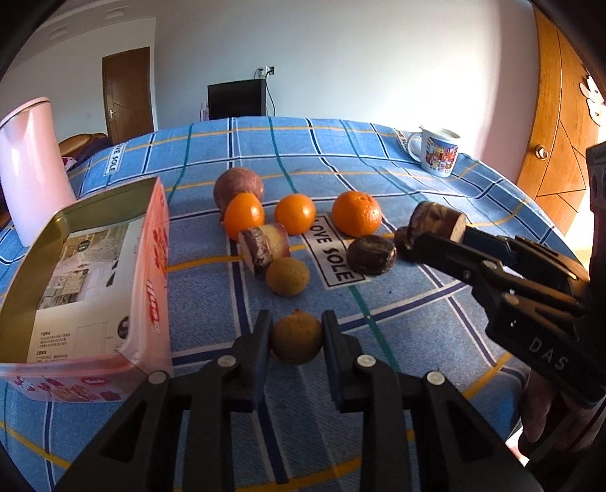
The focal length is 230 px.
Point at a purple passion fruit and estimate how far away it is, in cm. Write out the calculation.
Pixel: (238, 187)
Opposite edges: (212, 196), (262, 179)
Size in the image = √((262 − 212)² + (196 − 179)²) = 53 px
True size ≈ 4.8 cm
Distance from the camera = focal length × true size ÷ size in the image = 230 × 4.8 ÷ 53 = 20.8 cm
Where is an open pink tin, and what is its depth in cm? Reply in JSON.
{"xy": [153, 242], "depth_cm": 13.7}
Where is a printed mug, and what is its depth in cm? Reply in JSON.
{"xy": [439, 151], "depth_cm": 36.3}
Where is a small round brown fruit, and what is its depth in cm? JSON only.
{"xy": [297, 342], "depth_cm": 9.9}
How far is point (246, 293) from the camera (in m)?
0.152
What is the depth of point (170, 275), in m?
0.160
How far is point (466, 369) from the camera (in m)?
0.109
